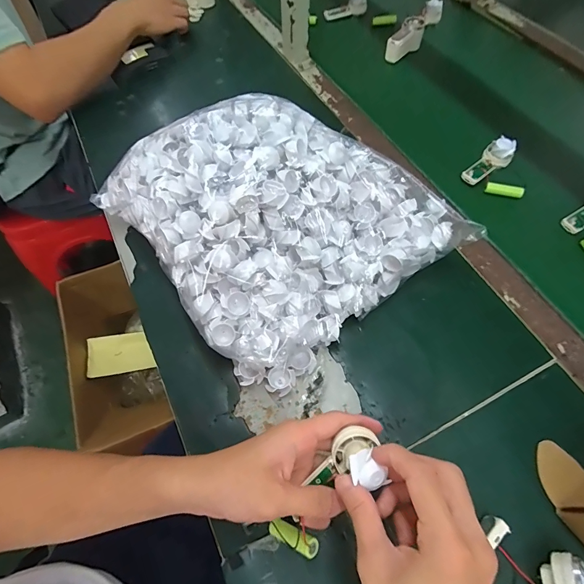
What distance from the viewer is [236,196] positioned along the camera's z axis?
34.7 centimetres

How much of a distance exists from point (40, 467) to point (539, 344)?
51.4cm

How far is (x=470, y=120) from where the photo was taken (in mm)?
957

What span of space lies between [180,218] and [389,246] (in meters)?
0.226

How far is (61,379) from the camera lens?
3.774 feet

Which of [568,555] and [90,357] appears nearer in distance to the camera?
[568,555]

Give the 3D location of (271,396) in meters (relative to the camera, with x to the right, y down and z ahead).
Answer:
(-0.022, 0.114, 0.384)

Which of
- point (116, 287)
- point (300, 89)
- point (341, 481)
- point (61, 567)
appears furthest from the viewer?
point (116, 287)

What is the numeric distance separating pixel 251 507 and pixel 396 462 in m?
0.106

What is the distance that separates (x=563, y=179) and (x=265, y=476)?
1.140m

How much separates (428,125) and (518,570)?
0.976 m

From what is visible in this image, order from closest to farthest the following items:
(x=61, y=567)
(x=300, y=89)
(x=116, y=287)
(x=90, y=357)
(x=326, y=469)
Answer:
(x=326, y=469) < (x=61, y=567) < (x=300, y=89) < (x=90, y=357) < (x=116, y=287)

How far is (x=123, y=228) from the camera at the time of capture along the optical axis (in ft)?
1.623

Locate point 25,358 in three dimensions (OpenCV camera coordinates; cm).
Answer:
(-88.1, 22.0, 117.1)

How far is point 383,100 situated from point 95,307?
36.63 inches

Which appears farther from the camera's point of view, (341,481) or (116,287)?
(116,287)

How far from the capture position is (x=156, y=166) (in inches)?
15.44

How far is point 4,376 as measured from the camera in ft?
3.456

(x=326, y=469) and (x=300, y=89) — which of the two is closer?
(x=326, y=469)

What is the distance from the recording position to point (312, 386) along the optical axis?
1.278 feet

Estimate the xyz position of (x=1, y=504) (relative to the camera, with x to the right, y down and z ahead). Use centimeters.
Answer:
(-24.7, 18.1, 30.2)

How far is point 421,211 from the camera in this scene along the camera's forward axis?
1.369ft

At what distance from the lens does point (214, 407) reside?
38.2 cm
